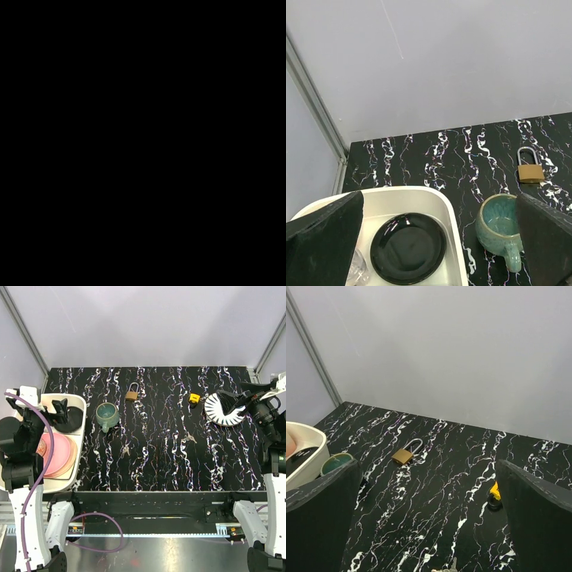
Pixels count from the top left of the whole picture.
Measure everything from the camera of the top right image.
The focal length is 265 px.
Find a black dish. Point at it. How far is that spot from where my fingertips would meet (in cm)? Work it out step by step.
Where the fingertips would meet: at (438, 199), depth ≈ 14.9 cm
Black dish: at (408, 248), depth ≈ 52.6 cm
Forward = object depth - fingertip depth = 52.6 - 14.9 = 37.7 cm
Right of the fingertips ≈ -6.4 cm
Down from the fingertips ≈ 14.8 cm
Distance = √(forward² + right² + down²) = √(37.7² + (-6.4)² + 14.8²) = 41.0 cm
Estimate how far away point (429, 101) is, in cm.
70.3
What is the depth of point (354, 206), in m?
0.134
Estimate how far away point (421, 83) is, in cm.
66.2
